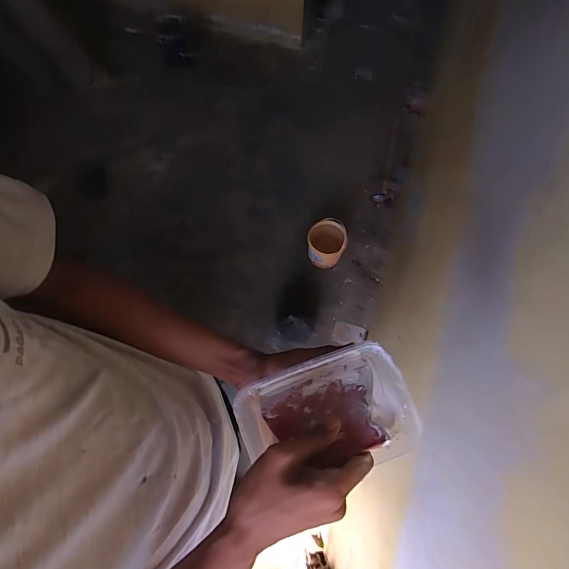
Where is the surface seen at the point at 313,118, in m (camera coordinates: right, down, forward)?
(0.145, -0.838, 1.859)

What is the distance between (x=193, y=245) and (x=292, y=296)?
1.581 feet

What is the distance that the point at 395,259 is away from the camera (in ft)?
5.11

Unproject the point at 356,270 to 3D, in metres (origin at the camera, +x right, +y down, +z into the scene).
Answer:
(0.305, -0.059, 1.559)

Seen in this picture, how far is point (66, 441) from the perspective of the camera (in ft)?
0.86

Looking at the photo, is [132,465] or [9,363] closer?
[9,363]

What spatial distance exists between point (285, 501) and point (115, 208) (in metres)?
1.51

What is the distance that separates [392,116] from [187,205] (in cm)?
110.0

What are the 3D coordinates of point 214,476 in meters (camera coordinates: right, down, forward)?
(-0.079, 0.216, 0.414)

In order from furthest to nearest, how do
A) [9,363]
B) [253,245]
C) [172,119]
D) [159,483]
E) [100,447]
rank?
[172,119] > [253,245] > [159,483] > [100,447] > [9,363]

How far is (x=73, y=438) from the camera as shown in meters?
0.27

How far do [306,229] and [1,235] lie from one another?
4.303 ft

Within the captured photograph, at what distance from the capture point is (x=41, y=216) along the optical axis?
1.117 feet

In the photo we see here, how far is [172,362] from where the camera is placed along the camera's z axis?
43.4 cm

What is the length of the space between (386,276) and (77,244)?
125.3 cm

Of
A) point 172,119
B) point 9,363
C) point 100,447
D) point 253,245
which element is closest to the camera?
point 9,363

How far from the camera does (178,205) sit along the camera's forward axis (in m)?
1.58

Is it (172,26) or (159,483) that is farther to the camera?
(172,26)

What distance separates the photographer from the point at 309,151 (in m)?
1.84

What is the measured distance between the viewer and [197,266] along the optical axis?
1411 mm

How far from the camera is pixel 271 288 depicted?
1635 millimetres

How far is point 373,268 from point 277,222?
0.46 meters

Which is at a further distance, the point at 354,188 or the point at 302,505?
the point at 354,188
